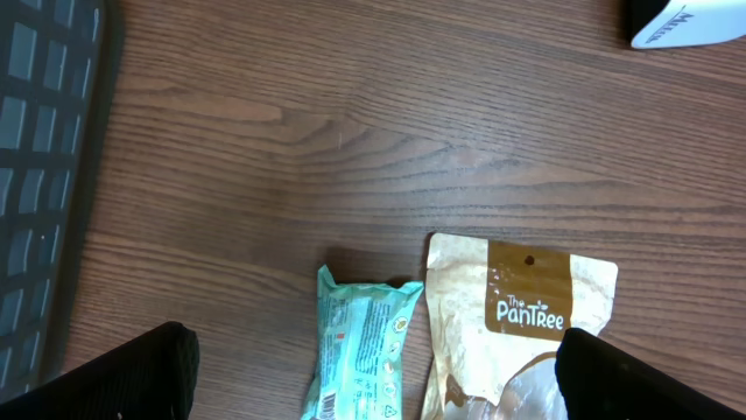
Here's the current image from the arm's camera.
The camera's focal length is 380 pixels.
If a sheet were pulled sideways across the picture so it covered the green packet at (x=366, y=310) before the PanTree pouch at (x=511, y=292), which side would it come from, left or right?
left
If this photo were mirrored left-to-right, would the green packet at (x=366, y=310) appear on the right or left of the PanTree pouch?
right
